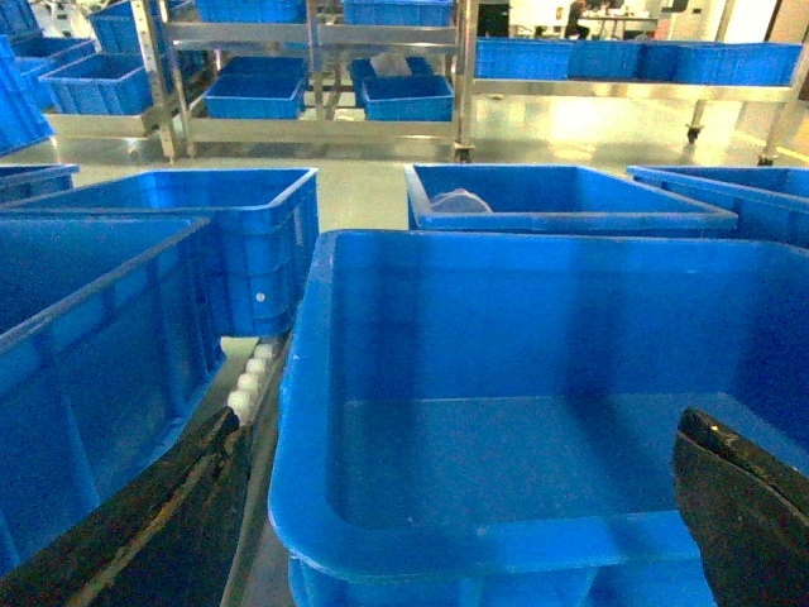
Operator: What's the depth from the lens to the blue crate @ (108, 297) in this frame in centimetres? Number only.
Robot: 34.4
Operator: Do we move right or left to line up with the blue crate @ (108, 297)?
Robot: left
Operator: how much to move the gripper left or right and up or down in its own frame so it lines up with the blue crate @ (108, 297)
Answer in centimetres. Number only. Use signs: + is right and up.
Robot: [-21.5, -9.4]
